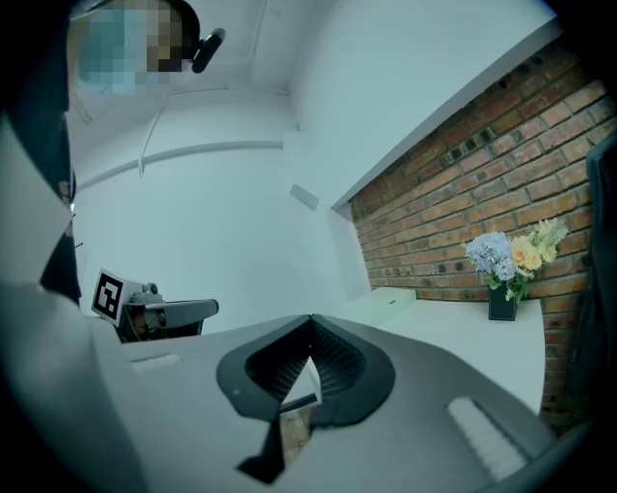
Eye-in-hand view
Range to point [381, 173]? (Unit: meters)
0.689 m
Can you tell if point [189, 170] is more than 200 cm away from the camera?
no
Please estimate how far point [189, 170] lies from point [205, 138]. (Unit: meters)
0.302 m
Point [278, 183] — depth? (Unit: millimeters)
1057 mm
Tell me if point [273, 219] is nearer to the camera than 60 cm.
no
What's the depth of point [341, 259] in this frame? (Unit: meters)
0.939 m
